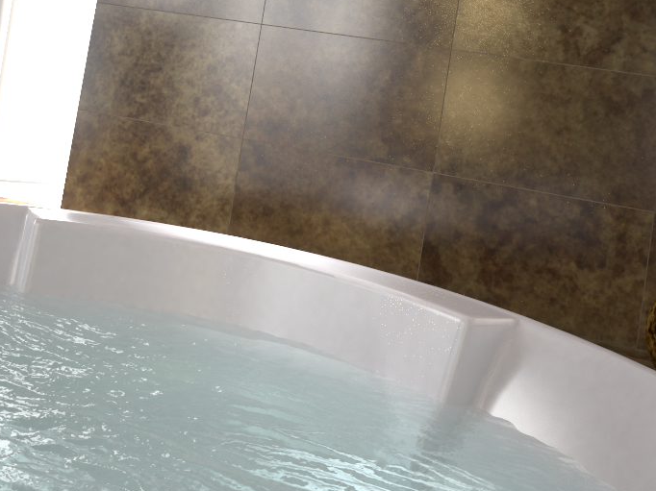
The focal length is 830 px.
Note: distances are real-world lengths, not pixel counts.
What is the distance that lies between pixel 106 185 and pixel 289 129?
0.64 m

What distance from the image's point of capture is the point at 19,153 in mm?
3500

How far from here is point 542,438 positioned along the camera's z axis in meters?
1.29

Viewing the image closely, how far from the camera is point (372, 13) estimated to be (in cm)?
238

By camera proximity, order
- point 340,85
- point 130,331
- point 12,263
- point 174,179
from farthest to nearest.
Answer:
point 174,179
point 340,85
point 12,263
point 130,331

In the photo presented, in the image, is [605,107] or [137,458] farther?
[605,107]

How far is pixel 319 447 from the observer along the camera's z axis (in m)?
1.13

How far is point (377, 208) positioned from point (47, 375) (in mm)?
1397

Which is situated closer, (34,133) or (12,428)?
(12,428)

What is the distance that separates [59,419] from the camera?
1056 millimetres

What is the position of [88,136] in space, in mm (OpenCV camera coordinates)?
(-780, -345, 2676)

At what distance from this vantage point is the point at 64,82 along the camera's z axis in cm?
354

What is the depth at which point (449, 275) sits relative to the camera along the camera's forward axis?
242cm

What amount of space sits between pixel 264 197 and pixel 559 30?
38.8 inches

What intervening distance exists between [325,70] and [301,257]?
97 cm

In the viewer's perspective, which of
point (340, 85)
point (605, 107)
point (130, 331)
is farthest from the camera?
point (340, 85)

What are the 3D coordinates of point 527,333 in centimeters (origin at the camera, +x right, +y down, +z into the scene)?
(32, 13, 141)

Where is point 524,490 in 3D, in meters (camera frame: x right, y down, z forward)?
(0.24, 0.29, 1.12)

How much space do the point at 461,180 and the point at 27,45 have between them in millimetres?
2038

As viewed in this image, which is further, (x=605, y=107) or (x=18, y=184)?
(x=18, y=184)

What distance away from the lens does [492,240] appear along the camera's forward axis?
93.6 inches

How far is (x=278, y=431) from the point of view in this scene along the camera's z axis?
3.76ft

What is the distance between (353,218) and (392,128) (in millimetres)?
288
